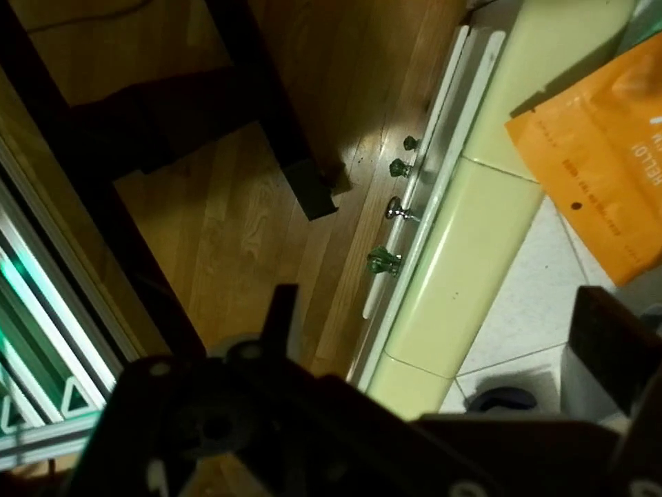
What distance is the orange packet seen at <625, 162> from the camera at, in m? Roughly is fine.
0.27 metres.
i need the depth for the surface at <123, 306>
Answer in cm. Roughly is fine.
46 centimetres.
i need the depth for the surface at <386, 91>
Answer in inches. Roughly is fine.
47 inches.
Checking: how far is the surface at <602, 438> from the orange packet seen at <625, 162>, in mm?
228 millimetres.
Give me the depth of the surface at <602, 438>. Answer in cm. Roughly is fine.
9 centimetres.
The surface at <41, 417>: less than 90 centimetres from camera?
Yes.
